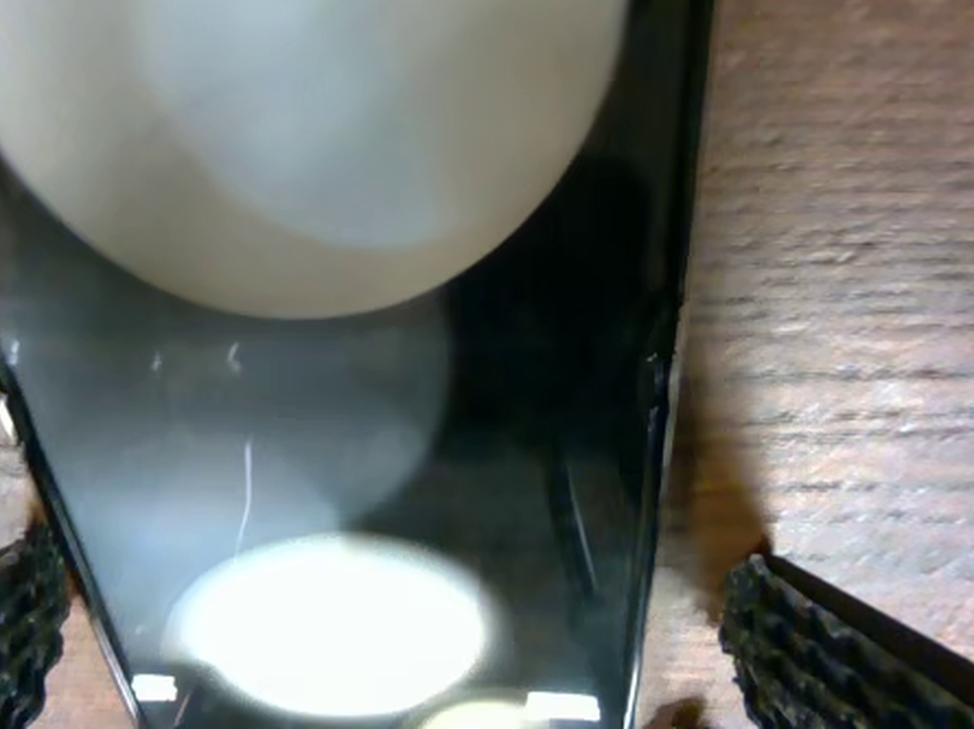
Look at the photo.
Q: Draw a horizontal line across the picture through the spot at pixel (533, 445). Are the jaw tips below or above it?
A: In the picture, the jaw tips are below the spot at pixel (533, 445).
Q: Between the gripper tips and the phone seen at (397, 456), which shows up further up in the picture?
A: The phone seen at (397, 456) is further up in the picture.
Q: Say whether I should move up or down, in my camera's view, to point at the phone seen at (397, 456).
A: Camera frame says up.
